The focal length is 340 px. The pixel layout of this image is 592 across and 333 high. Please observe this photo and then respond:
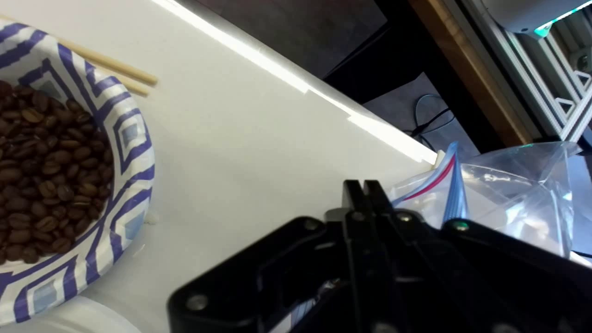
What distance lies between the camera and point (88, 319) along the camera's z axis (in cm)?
19.0

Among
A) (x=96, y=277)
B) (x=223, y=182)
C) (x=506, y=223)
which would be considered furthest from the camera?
(x=506, y=223)

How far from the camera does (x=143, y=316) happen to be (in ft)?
0.710

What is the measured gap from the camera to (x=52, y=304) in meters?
0.167

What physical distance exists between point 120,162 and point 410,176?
0.237m

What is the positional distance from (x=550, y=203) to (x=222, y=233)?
25.6 centimetres

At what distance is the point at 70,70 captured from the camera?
0.599ft

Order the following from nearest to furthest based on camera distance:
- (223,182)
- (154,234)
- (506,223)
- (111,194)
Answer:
(111,194)
(154,234)
(223,182)
(506,223)

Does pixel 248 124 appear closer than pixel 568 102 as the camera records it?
Yes

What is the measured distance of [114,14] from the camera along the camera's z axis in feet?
0.745

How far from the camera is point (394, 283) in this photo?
8.6cm

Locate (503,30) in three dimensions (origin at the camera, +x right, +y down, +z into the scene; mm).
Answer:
(292, -196, 484)

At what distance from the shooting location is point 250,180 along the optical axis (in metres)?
0.253

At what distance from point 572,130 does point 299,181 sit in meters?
0.494

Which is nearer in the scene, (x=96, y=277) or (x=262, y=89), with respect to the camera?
(x=96, y=277)

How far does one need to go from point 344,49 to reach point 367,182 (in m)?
1.216

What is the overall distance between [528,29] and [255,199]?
48.0 cm

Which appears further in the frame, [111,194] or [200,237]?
[200,237]

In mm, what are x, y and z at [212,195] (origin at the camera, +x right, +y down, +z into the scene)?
(-61, 19, 241)

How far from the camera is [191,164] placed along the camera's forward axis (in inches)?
9.33

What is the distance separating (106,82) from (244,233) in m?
0.131

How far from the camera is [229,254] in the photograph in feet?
0.795

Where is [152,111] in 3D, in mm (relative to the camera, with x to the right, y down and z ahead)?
(-99, -38, 230)
